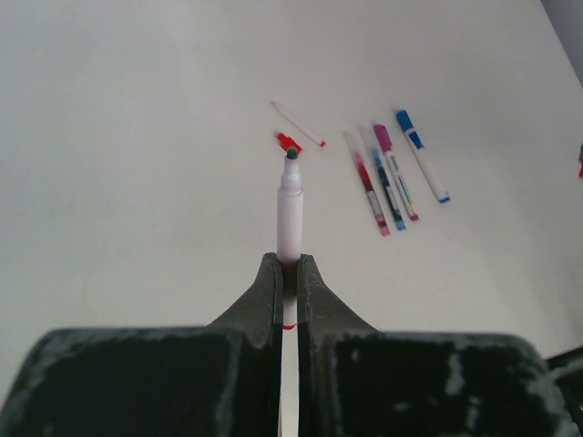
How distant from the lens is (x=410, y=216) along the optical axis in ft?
1.502

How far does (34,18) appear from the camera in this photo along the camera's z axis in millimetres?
386

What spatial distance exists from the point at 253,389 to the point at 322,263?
0.356 m

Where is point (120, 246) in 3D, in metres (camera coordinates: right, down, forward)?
(-0.169, 0.026, 0.343)

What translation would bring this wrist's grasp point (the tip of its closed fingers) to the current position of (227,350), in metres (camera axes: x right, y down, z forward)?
(-0.005, -0.005, -0.113)

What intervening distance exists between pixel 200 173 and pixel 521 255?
454mm

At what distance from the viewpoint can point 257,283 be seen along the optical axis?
0.109m

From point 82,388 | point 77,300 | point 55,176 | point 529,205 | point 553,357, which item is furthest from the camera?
point 529,205

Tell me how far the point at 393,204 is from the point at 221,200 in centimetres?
21.3

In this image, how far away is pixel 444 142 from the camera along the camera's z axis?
522mm

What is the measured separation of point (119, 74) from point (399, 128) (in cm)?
36.4

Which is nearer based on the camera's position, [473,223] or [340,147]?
[340,147]

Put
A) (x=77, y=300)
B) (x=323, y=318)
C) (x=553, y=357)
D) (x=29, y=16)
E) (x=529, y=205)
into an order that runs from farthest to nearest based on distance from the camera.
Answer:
(x=529, y=205), (x=553, y=357), (x=29, y=16), (x=77, y=300), (x=323, y=318)

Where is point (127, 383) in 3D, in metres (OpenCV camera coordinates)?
(-0.015, 0.015, 0.032)

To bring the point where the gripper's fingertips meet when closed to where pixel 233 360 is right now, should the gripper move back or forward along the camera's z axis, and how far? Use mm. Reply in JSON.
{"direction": "back", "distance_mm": 111}

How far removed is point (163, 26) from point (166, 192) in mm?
220

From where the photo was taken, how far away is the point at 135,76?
40.2 centimetres

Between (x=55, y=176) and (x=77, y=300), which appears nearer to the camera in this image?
(x=77, y=300)

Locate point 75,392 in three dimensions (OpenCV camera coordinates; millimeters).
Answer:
(-20, 16, 32)

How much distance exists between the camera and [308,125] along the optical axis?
17.94 inches

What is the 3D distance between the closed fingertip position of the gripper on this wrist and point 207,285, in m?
0.230

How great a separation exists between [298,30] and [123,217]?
1.157ft

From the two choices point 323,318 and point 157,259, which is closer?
point 323,318

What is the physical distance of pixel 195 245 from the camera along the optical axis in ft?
1.199

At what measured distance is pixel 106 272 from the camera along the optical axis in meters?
0.332

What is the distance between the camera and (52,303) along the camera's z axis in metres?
0.311

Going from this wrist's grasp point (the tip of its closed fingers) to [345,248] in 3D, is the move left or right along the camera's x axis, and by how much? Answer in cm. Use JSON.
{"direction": "right", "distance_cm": 6.3}
